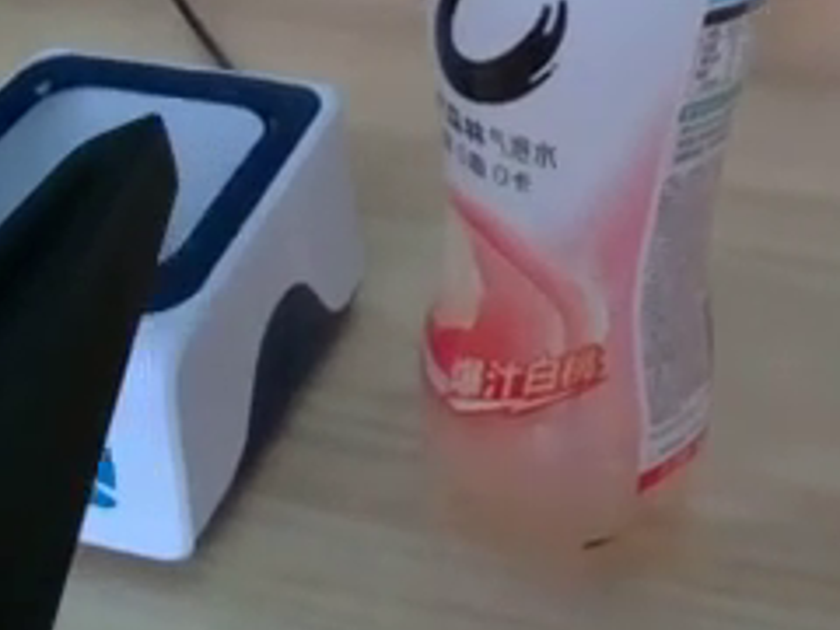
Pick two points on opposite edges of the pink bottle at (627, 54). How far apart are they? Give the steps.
True size ≈ 5.3 cm
Edge pixels: (435, 54), (743, 54)
Apparent size = 743 − 435 = 308 px
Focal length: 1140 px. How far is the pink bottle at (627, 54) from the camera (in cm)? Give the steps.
Depth = focal length × true size ÷ apparent size = 1140 × 5.3 ÷ 308 = 19.6 cm
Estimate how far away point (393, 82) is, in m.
0.451
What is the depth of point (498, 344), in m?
0.228
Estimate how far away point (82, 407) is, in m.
0.094
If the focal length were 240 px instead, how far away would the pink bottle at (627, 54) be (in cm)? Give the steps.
Depth = focal length × true size ÷ apparent size = 240 × 5.3 ÷ 308 = 4.1 cm
